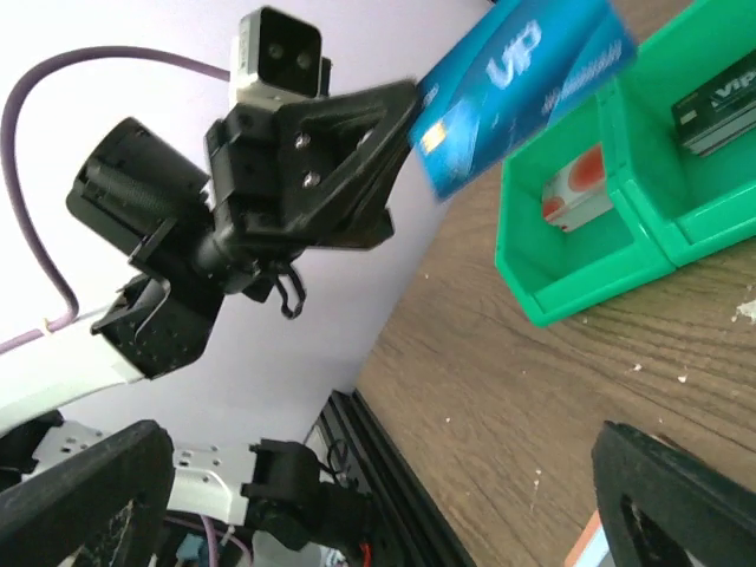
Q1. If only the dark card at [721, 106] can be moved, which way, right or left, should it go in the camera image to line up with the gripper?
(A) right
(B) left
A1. (B)

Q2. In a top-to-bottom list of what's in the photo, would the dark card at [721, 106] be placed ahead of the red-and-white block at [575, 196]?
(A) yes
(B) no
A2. (A)

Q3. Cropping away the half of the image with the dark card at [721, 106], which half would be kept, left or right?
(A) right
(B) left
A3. (B)

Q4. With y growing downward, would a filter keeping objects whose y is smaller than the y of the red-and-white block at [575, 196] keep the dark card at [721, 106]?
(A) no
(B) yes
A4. (B)

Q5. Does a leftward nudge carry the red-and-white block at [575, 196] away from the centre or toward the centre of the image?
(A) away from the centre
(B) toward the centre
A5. (B)

